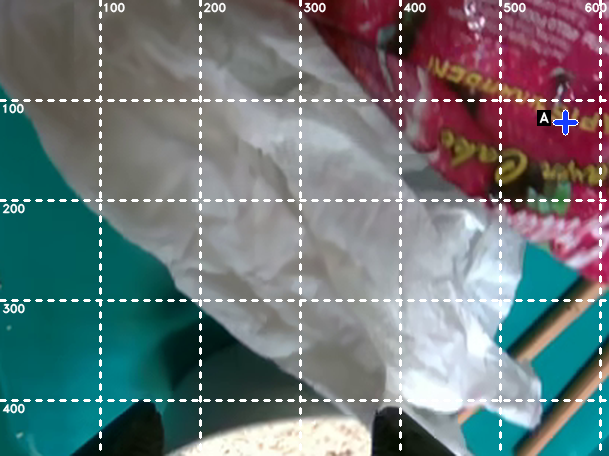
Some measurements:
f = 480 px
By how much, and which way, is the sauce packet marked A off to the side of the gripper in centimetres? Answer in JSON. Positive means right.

{"right_cm": 5.2}

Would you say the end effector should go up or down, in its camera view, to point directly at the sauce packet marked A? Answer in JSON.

{"result": "up"}

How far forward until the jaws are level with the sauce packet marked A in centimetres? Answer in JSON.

{"result_cm": 1.4}

